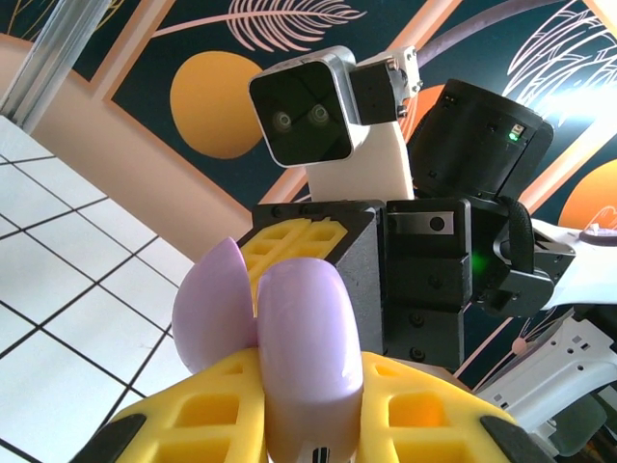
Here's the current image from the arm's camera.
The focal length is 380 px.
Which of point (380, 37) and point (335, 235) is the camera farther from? Point (380, 37).
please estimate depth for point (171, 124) 0.661 m.
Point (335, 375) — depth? 0.068 m.
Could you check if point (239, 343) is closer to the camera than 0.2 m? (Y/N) Y.
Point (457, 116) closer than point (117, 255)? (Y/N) Y.
